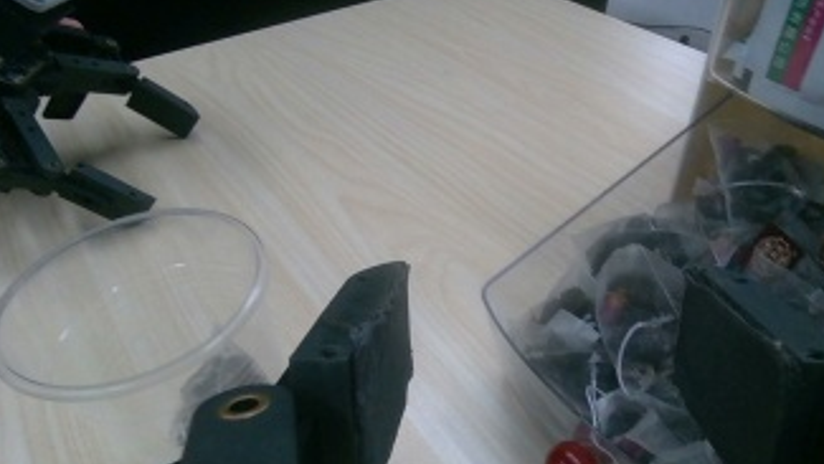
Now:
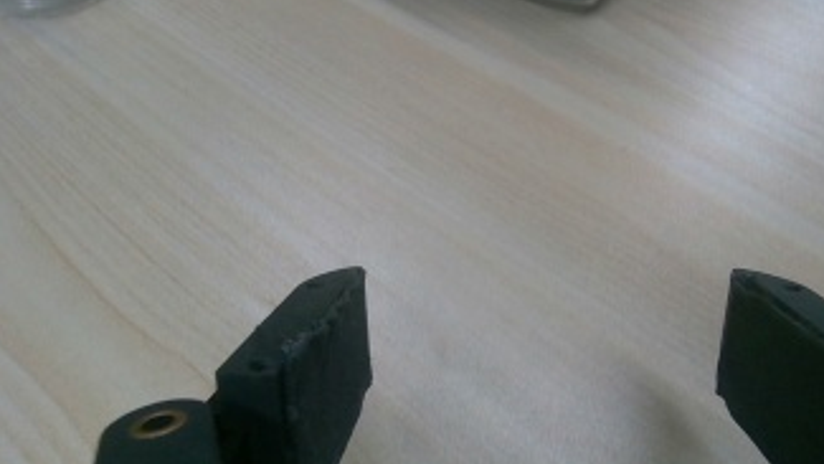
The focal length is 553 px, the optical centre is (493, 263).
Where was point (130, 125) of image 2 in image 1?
out of view
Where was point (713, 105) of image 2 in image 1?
out of view
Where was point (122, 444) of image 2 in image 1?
on the gripper
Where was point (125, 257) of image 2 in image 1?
out of view
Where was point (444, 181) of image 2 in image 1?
out of view
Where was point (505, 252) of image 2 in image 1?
out of view
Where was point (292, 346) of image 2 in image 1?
on the gripper
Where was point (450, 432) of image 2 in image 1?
out of view
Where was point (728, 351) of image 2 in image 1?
on the gripper
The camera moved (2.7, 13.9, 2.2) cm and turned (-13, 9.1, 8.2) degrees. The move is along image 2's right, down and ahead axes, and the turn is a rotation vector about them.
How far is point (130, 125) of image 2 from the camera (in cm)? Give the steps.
Match in image 1: out of view, so can't triangulate
Estimated depth ≈ 15.6 cm
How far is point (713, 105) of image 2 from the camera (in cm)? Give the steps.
Match in image 1: out of view, so can't triangulate
Estimated depth ≈ 16.9 cm
